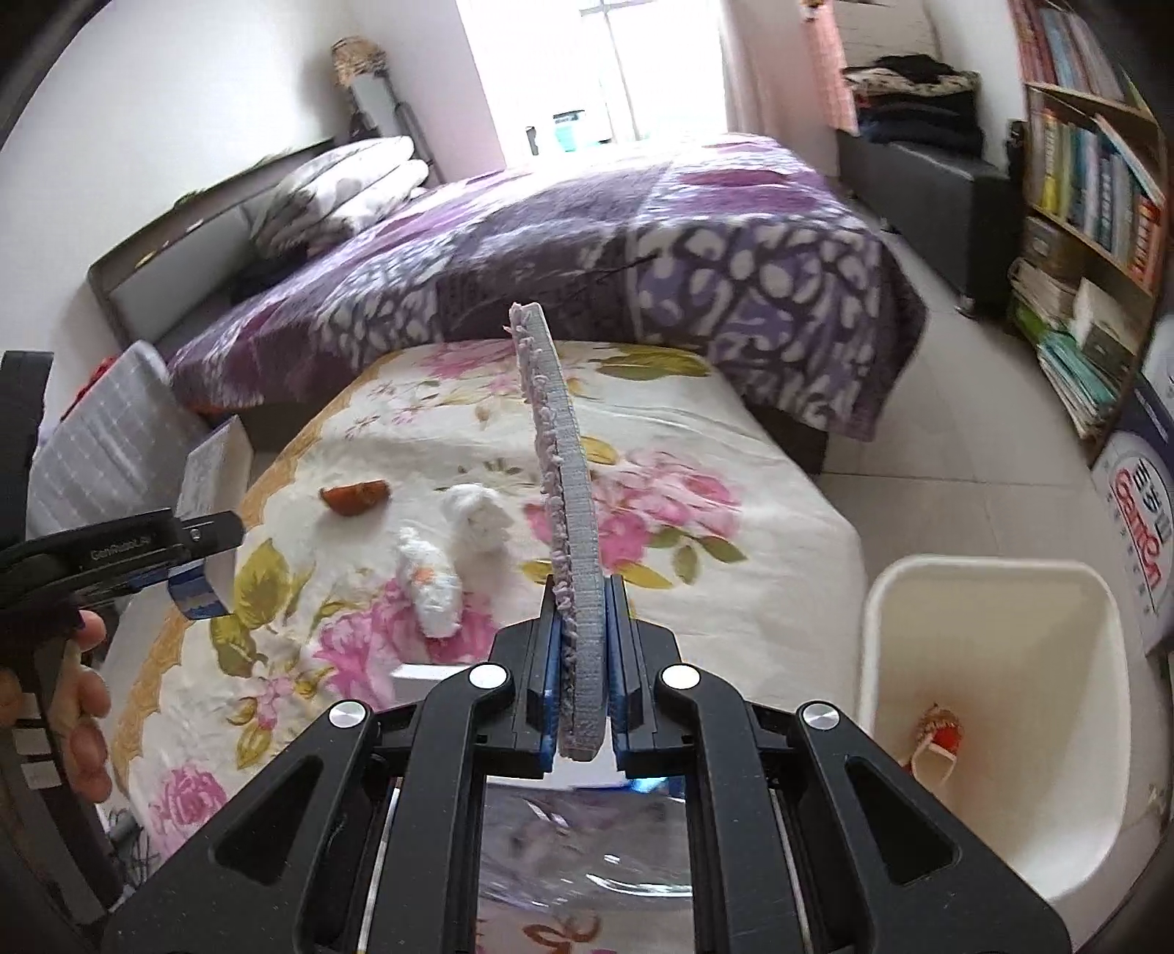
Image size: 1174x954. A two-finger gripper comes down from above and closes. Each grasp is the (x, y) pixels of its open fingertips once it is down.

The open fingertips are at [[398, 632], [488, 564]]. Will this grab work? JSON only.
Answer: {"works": true}

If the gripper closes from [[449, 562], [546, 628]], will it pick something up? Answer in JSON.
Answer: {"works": false, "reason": "finger_hits_object"}

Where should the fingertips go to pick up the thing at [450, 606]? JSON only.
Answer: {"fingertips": [[405, 622], [476, 567]]}

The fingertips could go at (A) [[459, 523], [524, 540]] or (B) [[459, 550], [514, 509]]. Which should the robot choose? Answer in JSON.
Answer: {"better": "B", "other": "finger_hits_object"}

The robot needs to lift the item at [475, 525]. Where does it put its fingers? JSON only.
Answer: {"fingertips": [[449, 549], [507, 497]]}

